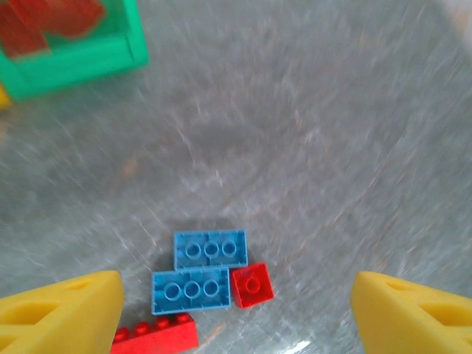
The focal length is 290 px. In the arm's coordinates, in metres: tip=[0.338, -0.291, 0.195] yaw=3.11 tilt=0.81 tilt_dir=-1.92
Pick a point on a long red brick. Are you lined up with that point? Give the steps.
Long red brick: at (156, 333)
Where the gripper would land if lowered straight down: (179, 276)
Error right in the image ≈ -0.016 m
Error up in the image ≈ -0.041 m
Image right, in the arm's axes = (cos(yaw), sin(yaw)) = (cos(3.11), sin(3.11)) = (-1.000, 0.032)
Image up, in the arm's axes = (-sin(yaw), cos(yaw)) = (-0.032, -1.000)
Move = error right × image right + error up × image up = -0.016 × (-1.000, 0.032) + (-0.041) × (-0.032, -1.000) = (0.017, 0.040) m
New position = tip + move = (0.338, -0.291) + (0.017, 0.040) = (0.355, -0.251) m
Length of the move = √(0.017² + 0.040²) = 0.043 m
Lined up (within 0.02 m)? 0.043 ≥ 0.02, so no
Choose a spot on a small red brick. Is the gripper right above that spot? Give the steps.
Small red brick: at (252, 285)
Where the gripper would land if lowered straight down: (179, 276)
Error right in the image ≈ 0.065 m
Error up in the image ≈ -0.009 m
Image right, in the arm's axes = (cos(yaw), sin(yaw)) = (cos(3.11), sin(3.11)) = (-1.000, 0.032)
Image up, in the arm's axes = (-sin(yaw), cos(yaw)) = (-0.032, -1.000)
Move = error right × image right + error up × image up = 0.065 × (-1.000, 0.032) + (-0.009) × (-0.032, -1.000) = (-0.065, 0.011) m
New position = tip + move = (0.338, -0.291) + (-0.065, 0.011) = (0.273, -0.280) m
Length of the move = √((-0.065)² + 0.011²) = 0.066 m
Lined up (within 0.02 m)? 0.066 ≥ 0.02, so no
